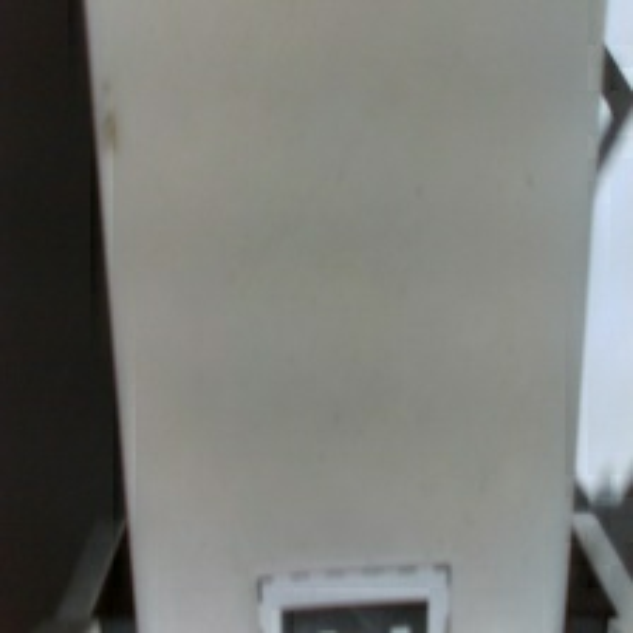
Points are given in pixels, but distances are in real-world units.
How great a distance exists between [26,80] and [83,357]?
46 mm

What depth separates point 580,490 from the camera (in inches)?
5.98

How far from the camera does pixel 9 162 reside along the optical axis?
0.126 metres

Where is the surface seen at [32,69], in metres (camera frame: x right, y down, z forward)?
(-0.079, -0.037, 0.122)

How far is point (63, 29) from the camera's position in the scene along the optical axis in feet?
0.397

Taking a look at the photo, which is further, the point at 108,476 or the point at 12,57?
the point at 108,476

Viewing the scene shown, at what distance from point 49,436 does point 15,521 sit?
0.070 feet

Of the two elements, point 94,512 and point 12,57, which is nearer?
point 12,57

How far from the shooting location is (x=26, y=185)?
12.7cm

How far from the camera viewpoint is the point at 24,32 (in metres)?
0.121

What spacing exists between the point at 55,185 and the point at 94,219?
0.012 metres

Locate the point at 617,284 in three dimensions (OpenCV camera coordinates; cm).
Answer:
(9.3, -0.5, 14.1)

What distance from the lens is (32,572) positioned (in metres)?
0.146

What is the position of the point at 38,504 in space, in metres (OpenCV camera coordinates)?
(-0.090, 0.035, 0.143)

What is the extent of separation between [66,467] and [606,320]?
0.567 feet

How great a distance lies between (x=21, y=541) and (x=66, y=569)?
0.59 inches

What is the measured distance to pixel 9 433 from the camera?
5.45 inches

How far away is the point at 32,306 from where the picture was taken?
0.435 ft

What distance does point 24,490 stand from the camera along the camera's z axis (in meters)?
0.142
